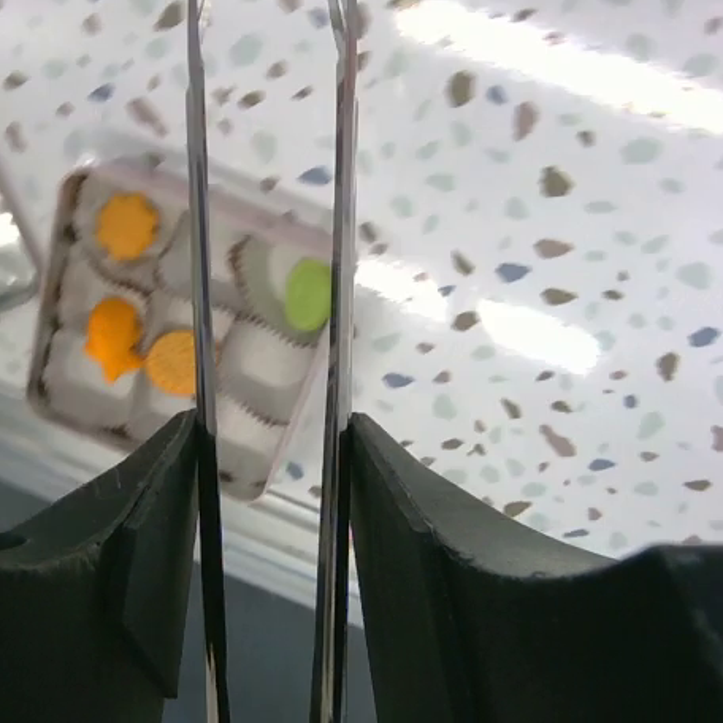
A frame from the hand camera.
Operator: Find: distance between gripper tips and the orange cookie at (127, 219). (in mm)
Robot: 290mm
